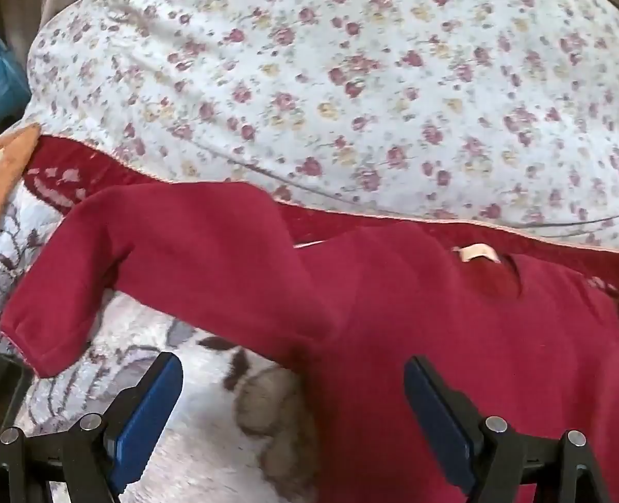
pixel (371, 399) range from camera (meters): 0.17
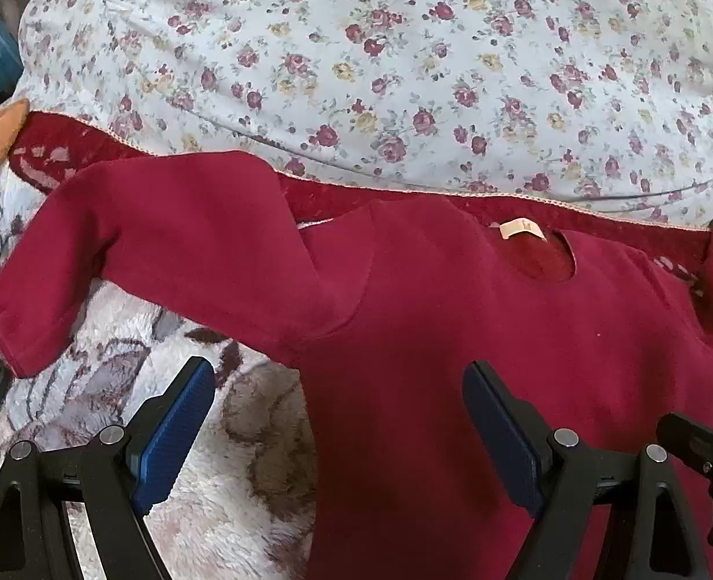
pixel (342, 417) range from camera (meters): 0.16
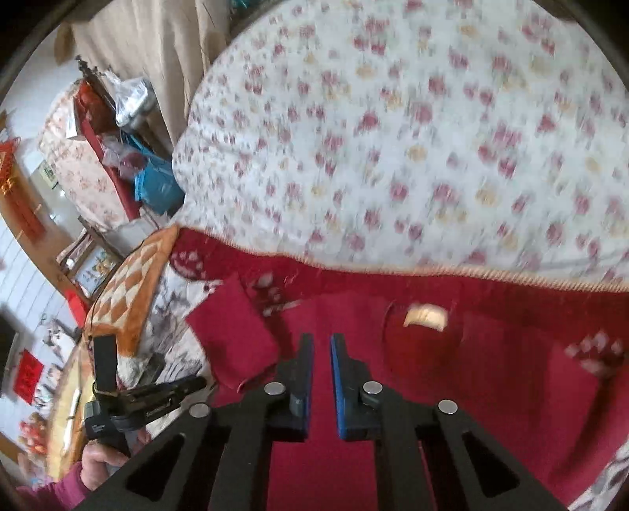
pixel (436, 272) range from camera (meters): 0.30
